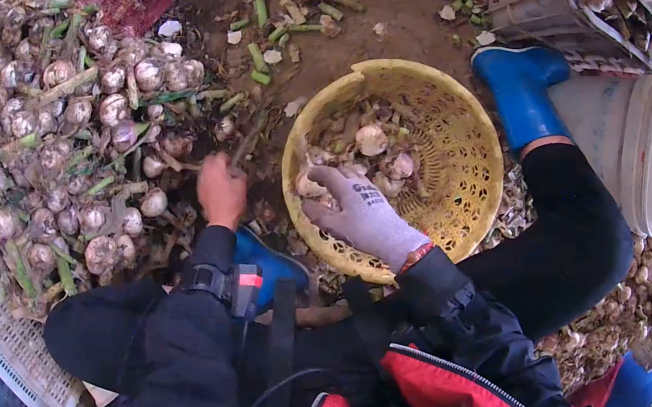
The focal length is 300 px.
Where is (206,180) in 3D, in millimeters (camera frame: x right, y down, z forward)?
(-171, -35, 408)

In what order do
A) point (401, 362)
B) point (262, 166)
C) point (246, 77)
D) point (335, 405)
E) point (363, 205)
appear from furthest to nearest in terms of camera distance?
1. point (262, 166)
2. point (246, 77)
3. point (363, 205)
4. point (401, 362)
5. point (335, 405)

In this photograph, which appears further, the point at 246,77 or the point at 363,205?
the point at 246,77

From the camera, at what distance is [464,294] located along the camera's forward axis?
0.26 metres

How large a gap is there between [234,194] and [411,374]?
1.084ft

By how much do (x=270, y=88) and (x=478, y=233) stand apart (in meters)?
0.43

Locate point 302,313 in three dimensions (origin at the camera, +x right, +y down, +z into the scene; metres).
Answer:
(-0.036, 0.164, 0.428)

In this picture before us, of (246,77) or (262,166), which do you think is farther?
(262,166)

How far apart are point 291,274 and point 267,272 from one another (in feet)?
0.16

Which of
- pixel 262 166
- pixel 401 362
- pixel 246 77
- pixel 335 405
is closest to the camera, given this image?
pixel 335 405

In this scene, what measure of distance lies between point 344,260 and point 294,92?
0.31 metres

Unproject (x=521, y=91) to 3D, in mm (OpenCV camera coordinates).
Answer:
(341, -203, 417)

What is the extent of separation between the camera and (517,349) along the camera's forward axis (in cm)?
23.0

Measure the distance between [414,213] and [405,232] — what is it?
0.894 feet

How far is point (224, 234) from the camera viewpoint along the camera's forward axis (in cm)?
38.9

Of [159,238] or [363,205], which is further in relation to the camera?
[159,238]

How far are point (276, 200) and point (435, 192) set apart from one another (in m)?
0.31

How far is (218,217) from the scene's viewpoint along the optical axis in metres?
0.40

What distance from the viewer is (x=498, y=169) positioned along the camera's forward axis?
1.331 feet

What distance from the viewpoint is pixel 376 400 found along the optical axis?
0.960ft

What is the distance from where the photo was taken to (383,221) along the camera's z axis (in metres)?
0.30

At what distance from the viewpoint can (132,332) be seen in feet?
0.80

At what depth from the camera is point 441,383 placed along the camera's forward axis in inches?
6.77
